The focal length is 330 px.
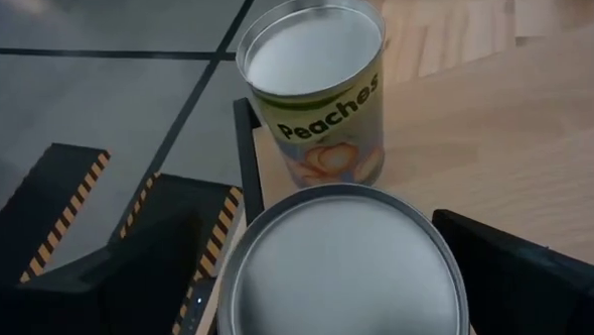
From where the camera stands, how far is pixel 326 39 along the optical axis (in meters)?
0.14

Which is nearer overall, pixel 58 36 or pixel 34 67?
pixel 34 67

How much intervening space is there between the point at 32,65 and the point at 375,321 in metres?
3.33

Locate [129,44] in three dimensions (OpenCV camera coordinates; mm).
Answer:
(-1226, -894, 2362)

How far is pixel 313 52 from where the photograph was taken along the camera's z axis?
0.14 metres

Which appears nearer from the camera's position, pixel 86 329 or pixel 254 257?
pixel 86 329

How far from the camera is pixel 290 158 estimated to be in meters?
0.18

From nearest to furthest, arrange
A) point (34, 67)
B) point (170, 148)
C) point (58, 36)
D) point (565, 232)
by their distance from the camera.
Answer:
1. point (565, 232)
2. point (170, 148)
3. point (34, 67)
4. point (58, 36)

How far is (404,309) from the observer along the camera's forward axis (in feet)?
0.26

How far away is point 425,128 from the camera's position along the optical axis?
22.3 centimetres

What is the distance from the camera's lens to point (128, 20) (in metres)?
2.55

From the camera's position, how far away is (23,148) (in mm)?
1973

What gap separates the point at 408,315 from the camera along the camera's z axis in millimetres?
79

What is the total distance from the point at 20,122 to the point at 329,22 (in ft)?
8.96

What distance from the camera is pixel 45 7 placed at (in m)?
3.03

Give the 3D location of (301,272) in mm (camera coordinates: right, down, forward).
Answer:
(1, 28, 86)

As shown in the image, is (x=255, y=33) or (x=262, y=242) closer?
(x=262, y=242)

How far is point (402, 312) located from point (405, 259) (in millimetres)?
13

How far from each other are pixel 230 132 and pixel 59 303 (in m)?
1.65

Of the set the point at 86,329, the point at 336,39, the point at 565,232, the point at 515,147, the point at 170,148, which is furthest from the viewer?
the point at 170,148

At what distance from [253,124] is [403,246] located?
18.8 centimetres

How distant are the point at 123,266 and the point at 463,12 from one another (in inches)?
21.84

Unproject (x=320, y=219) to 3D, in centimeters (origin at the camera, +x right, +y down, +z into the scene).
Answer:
(0.7, 1.4, 9.1)
